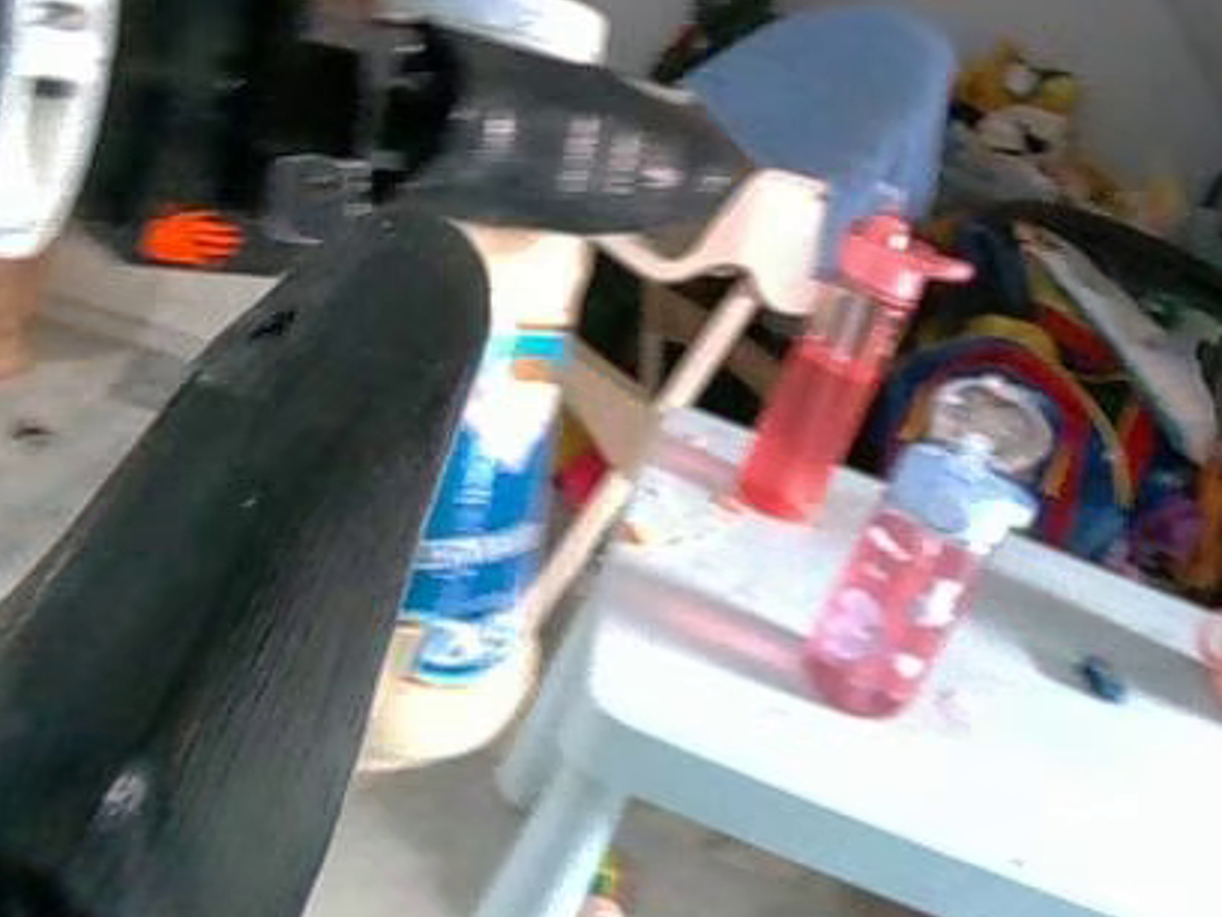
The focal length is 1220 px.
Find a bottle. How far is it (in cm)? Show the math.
Location: (837, 358)
Endpoints: (750, 501), (916, 241)
Size in pixels = √((916 − 750)² + (501 − 241)²) = 308 px
Actual size ≈ 25.4 cm
Distance = focal length × actual size / size in pixels = 1220 × 25.4 / 308 = 100.6 cm
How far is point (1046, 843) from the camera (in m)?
0.749
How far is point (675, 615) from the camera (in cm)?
81.9
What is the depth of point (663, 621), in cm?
80.5
